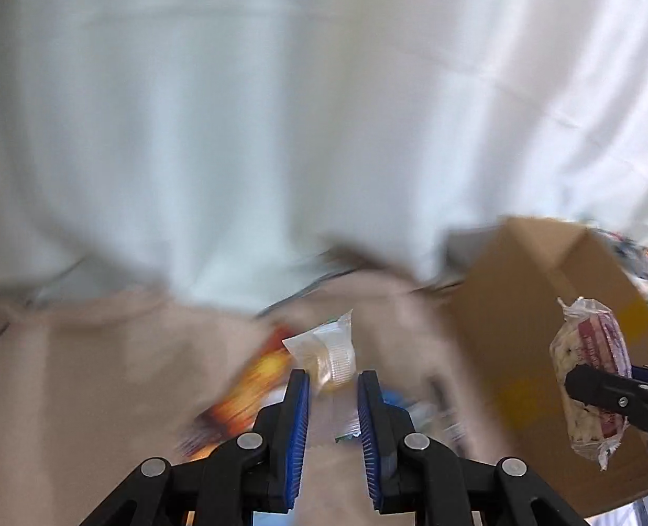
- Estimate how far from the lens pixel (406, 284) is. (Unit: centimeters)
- Roughly 41.0 cm
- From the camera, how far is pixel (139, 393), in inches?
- Roughly 9.6 in
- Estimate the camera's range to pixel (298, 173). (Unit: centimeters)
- Roughly 31.1 cm
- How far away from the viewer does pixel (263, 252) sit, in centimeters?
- Roughly 36.8 cm
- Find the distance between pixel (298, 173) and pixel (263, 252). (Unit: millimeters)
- Roughly 105 mm
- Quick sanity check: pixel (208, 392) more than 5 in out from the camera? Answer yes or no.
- Yes
